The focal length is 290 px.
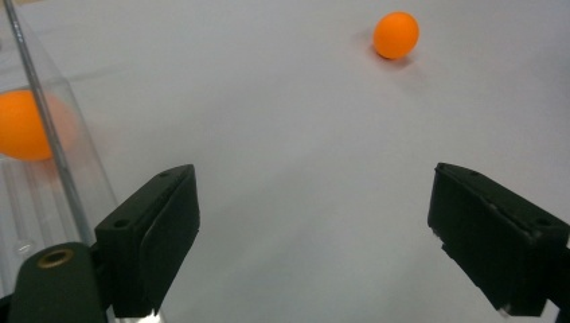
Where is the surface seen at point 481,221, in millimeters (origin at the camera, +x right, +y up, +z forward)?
(42, -13, 62)

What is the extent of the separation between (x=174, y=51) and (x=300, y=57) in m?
0.110

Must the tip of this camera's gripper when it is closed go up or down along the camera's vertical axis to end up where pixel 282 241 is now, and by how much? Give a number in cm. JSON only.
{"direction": "down", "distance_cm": 4.1}

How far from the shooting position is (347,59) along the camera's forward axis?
0.888ft

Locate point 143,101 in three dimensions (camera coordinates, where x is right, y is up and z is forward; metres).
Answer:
(-0.106, 0.045, 0.218)

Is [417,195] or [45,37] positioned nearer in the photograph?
[417,195]

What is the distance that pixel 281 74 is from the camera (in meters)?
0.250

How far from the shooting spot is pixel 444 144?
0.764ft

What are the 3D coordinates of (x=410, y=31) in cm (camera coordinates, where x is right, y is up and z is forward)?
(10.9, 11.3, 25.3)

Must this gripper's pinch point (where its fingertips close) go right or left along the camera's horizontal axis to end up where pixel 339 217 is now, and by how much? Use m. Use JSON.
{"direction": "right", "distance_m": 0.026}

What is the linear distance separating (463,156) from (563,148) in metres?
0.100

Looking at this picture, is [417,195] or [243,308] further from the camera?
[417,195]

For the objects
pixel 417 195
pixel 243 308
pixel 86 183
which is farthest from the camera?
pixel 417 195

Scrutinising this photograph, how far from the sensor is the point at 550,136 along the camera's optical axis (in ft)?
0.829

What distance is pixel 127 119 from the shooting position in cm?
20.8

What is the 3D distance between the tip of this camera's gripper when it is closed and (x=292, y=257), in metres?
0.077

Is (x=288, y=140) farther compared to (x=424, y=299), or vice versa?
(x=288, y=140)

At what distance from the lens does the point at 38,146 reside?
0.533 ft

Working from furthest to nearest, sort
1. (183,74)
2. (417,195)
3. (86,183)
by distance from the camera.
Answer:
(183,74) > (417,195) > (86,183)

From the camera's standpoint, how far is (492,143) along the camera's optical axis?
0.789ft

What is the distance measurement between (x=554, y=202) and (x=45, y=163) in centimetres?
35.7

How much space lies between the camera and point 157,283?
7.2 cm

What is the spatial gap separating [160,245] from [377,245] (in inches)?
5.71

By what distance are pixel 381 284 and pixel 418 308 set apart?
2.4 cm

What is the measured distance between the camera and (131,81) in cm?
22.5

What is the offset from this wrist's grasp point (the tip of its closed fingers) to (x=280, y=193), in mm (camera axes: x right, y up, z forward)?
(-13, -13, 80)

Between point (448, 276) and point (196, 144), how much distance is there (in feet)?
0.603
